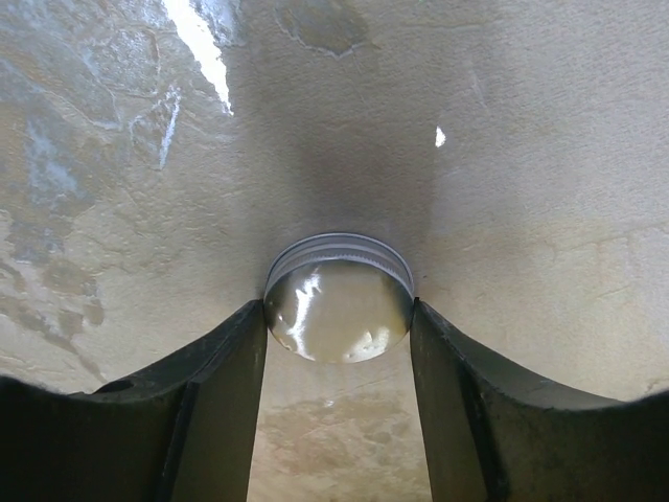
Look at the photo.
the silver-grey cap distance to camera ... 138 mm
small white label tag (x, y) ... not in this picture
